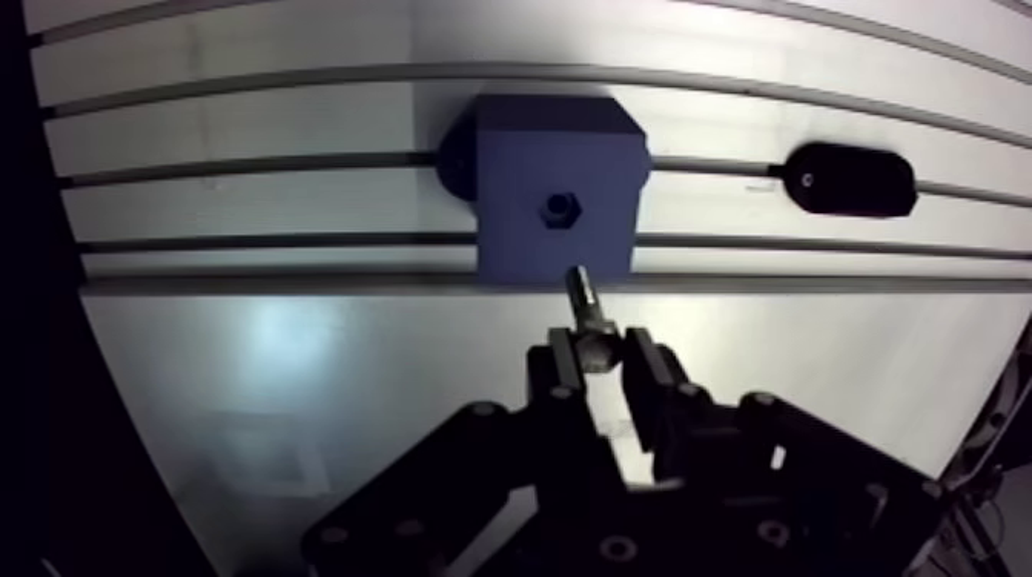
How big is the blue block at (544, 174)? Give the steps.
Real size ≈ 9.3 cm
Edge pixels: (544, 97), (544, 284)
Size in pixels = 284 - 97 = 187 px
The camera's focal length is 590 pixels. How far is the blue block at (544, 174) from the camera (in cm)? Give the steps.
Depth = focal length × real size / size in pixels = 590 × 9.3 / 187 = 29.3 cm
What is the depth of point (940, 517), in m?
0.085
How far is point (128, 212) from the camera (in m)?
0.328
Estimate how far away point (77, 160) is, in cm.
30.5
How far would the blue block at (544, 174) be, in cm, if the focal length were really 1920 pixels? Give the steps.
Depth = focal length × real size / size in pixels = 1920 × 9.3 / 187 = 95.5 cm
